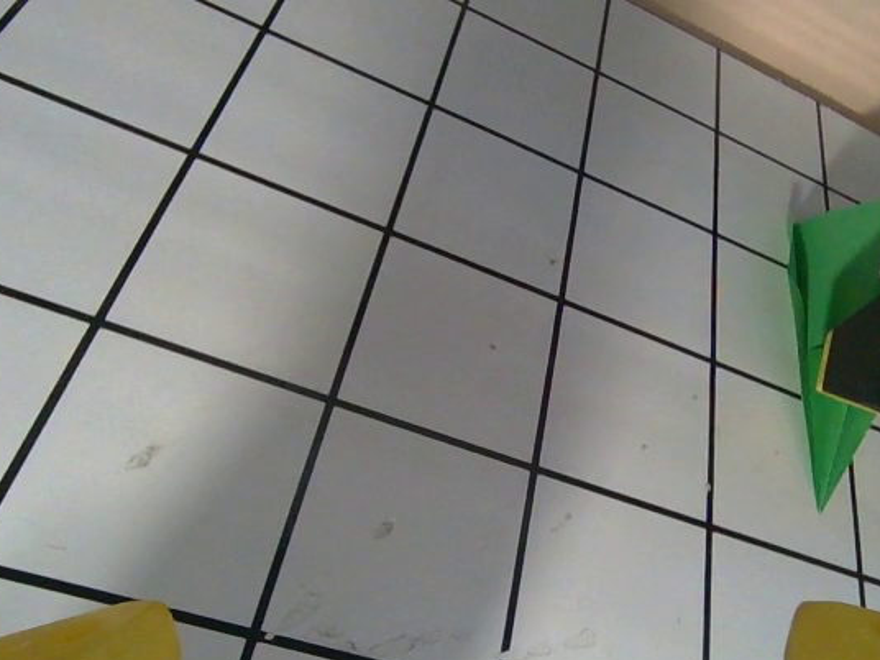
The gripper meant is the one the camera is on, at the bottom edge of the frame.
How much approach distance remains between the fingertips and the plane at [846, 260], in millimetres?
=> 337 mm forward.
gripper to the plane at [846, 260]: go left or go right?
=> right
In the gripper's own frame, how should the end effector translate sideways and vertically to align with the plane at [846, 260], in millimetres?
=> 234 mm right / 31 mm down.
